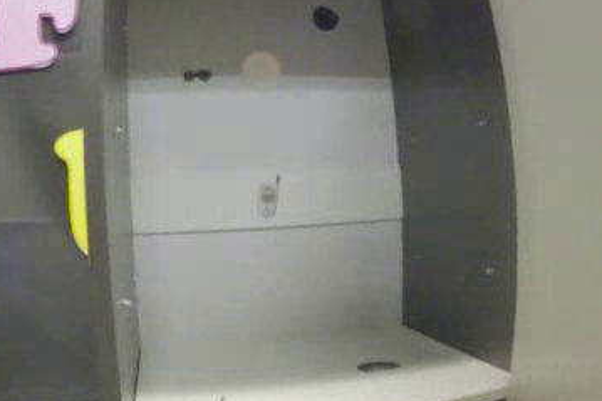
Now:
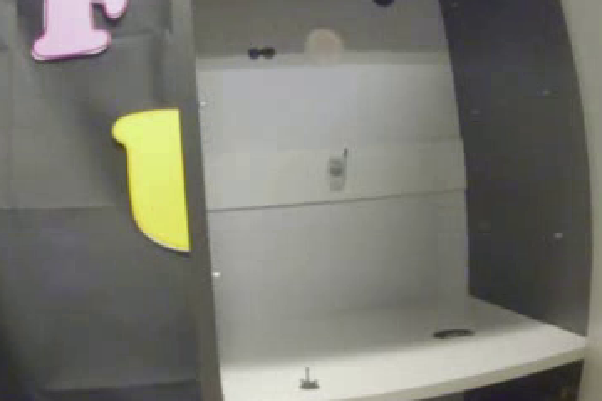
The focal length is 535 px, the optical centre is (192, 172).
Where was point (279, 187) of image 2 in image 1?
[206, 211]
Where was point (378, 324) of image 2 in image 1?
[300, 354]
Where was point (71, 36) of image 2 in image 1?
[19, 49]
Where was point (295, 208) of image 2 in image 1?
[223, 234]
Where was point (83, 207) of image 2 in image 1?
[22, 222]
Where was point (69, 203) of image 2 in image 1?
[9, 218]
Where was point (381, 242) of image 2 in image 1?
[311, 269]
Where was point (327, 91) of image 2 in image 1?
[263, 115]
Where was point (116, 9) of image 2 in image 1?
[65, 23]
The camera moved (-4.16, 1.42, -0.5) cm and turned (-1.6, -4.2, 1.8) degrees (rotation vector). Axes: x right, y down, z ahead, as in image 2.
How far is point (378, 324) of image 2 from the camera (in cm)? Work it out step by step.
In image 1: (300, 354)
Lens distortion: too large to triangulate
Depth ≈ 61.0 cm
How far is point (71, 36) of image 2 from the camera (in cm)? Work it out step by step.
In image 1: (19, 49)
Lens distortion: too large to triangulate
Depth ≈ 111.5 cm
